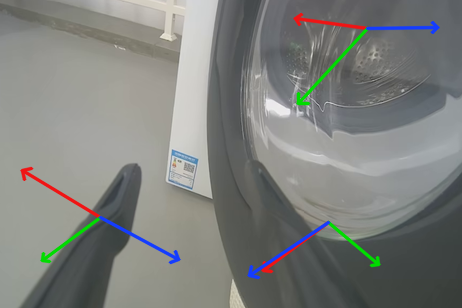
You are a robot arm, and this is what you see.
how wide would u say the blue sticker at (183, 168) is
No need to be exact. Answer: around 63 mm
